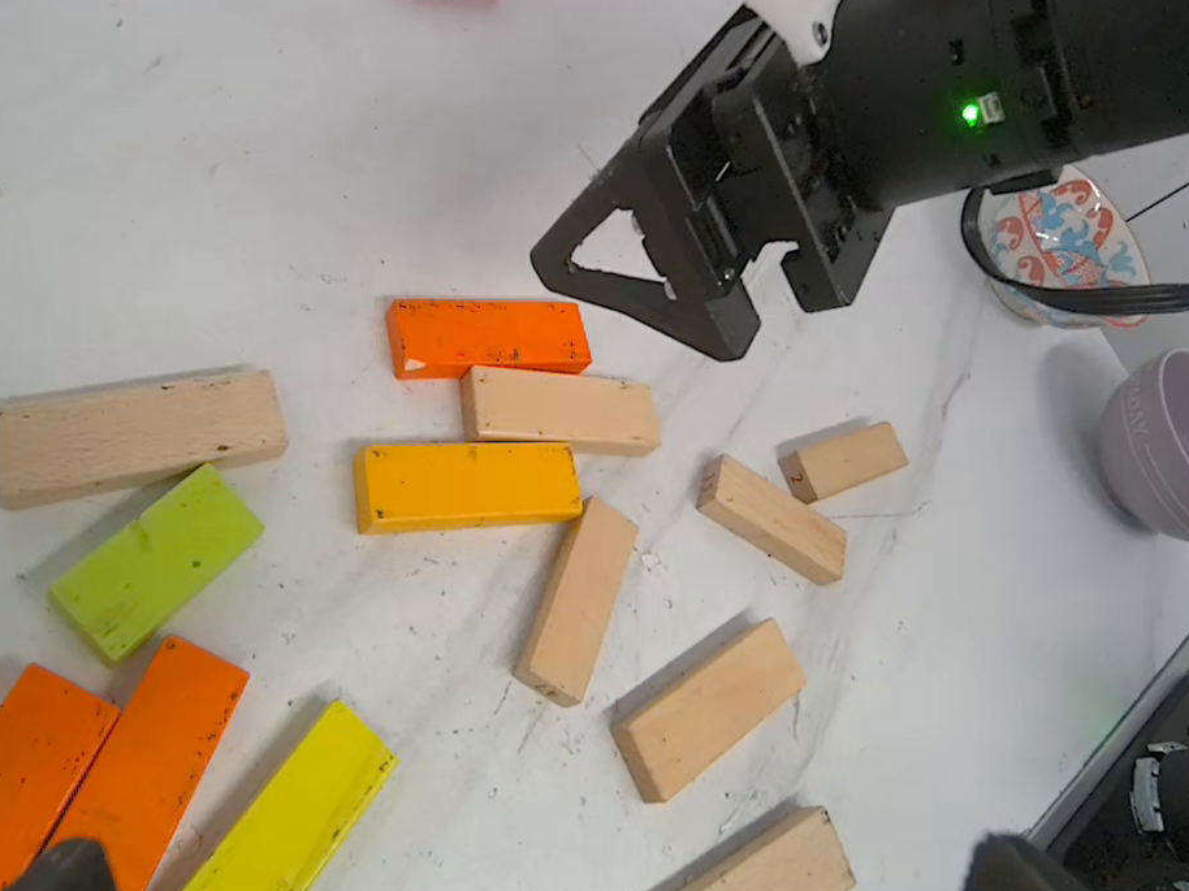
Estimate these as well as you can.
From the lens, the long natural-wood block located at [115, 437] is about 28.8cm away.
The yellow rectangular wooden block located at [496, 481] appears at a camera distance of 34.6cm.
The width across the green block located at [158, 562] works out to 3.0cm.
